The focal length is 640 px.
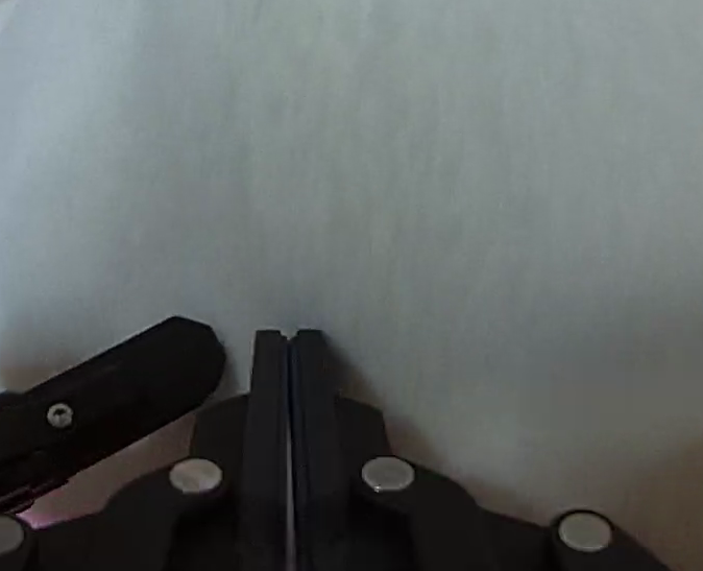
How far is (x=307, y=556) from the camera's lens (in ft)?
0.246

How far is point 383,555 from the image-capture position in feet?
0.249

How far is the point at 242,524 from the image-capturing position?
0.077 m

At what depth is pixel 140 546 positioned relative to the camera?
0.068 meters

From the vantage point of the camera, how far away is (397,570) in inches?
2.89
